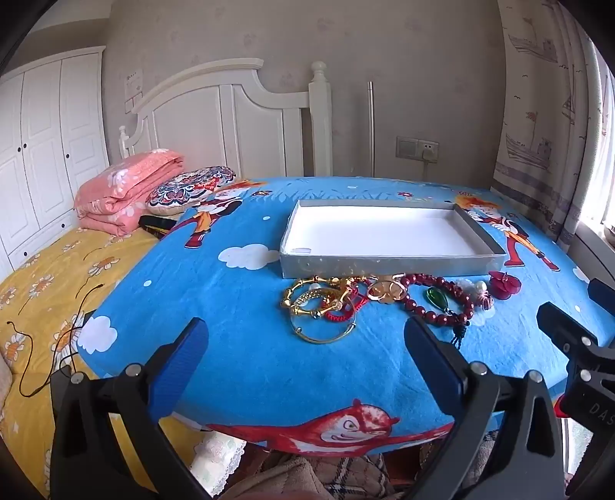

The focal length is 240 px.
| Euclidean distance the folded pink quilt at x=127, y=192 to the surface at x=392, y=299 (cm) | 112 |
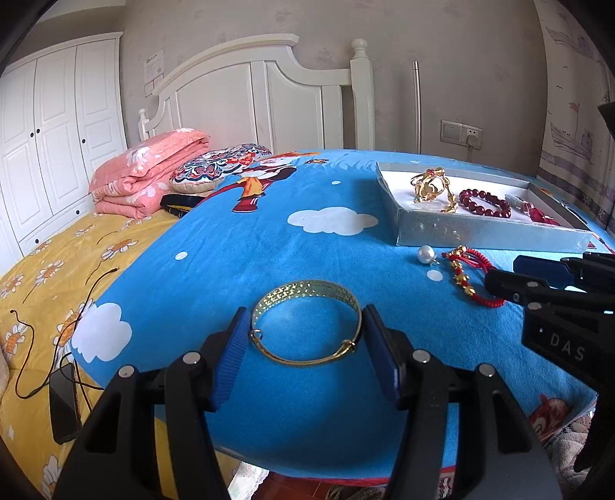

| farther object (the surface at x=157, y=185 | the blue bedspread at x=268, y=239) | surface at x=157, y=185 |
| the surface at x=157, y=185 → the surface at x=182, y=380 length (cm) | 103 |
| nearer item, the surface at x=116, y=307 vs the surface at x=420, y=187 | surface at x=116, y=307 |
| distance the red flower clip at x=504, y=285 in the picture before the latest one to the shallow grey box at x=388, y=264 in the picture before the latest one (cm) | 15 |
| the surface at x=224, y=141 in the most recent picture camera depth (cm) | 107 |
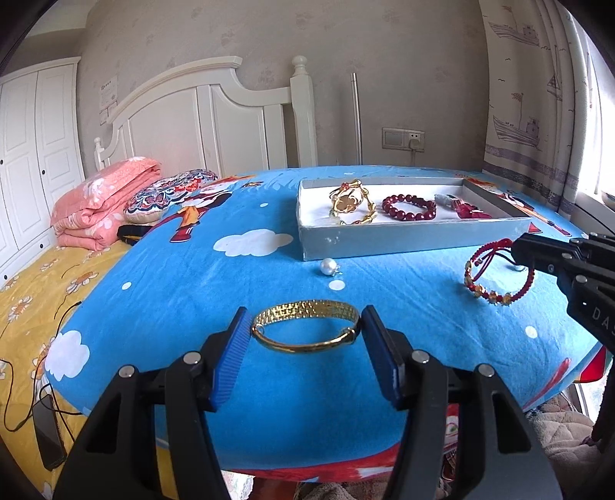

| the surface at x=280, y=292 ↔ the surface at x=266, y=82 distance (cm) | 98 |
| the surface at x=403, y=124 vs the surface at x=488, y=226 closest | surface at x=488, y=226 |
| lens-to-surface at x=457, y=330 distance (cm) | 13 |
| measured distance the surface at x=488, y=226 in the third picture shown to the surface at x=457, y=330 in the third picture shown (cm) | 14 |
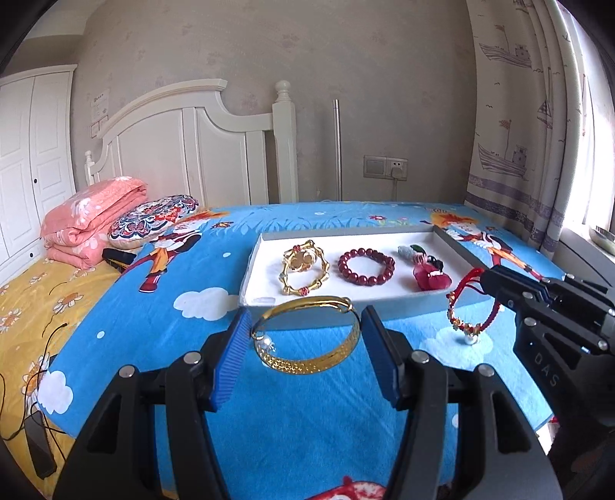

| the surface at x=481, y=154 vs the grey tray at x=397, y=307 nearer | grey tray at x=397, y=307 |
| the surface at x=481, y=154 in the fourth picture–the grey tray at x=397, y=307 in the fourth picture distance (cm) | 67 |
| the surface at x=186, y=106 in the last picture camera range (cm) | 83 |
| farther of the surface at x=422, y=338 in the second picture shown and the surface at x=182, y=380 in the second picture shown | surface at x=422, y=338 in the second picture shown |
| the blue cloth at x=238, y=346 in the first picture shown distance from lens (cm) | 20 |
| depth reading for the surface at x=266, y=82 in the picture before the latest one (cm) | 80 |
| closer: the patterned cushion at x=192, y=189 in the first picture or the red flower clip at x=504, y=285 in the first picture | red flower clip |
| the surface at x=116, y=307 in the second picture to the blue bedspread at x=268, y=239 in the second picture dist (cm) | 15 |
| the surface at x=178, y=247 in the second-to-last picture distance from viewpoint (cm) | 27 |
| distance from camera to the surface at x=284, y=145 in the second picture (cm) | 97 |
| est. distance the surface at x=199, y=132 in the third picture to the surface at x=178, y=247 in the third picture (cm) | 92 |
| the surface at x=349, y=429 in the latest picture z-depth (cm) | 13 |
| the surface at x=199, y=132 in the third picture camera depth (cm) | 92 |
